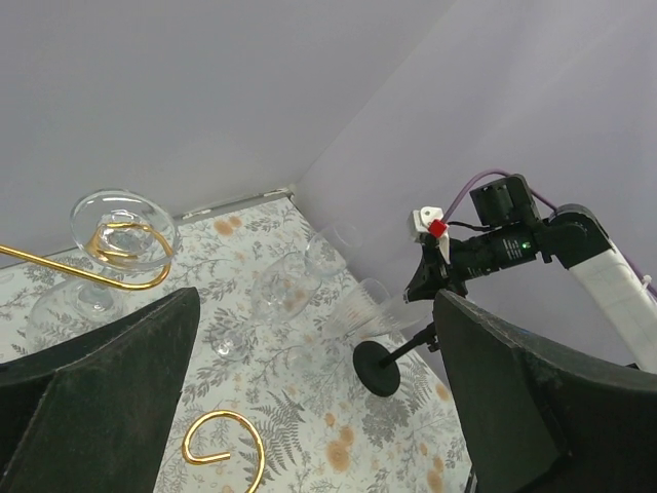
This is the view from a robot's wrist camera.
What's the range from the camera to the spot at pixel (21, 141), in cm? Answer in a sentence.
From the viewpoint of this photo, the spot at pixel (21, 141) is 38.9 cm away.

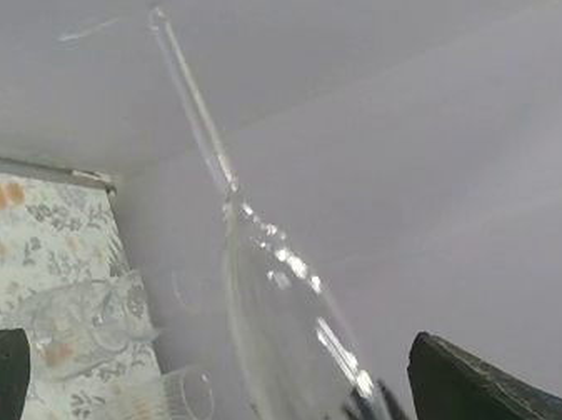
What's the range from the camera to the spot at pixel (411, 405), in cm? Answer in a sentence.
From the viewpoint of this photo, the spot at pixel (411, 405) is 88.1 cm away.

